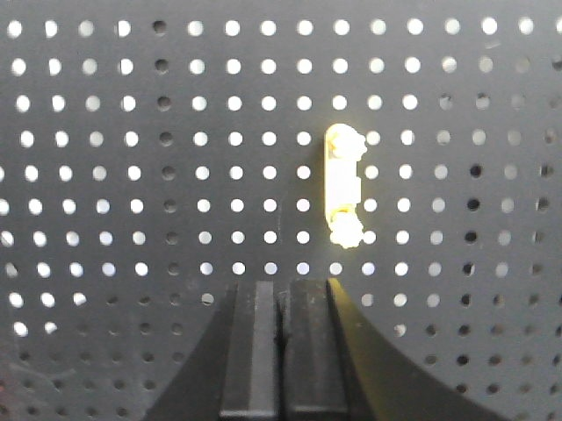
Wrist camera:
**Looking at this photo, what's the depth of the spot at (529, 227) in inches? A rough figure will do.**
8 in.

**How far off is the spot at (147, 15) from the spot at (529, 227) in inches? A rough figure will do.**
8 in.

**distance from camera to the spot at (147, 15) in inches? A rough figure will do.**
8 in.

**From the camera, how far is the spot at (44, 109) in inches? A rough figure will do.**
8 in.

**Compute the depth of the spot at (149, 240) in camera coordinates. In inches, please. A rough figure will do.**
8 in.

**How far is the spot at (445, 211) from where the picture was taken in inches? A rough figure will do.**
8 in.

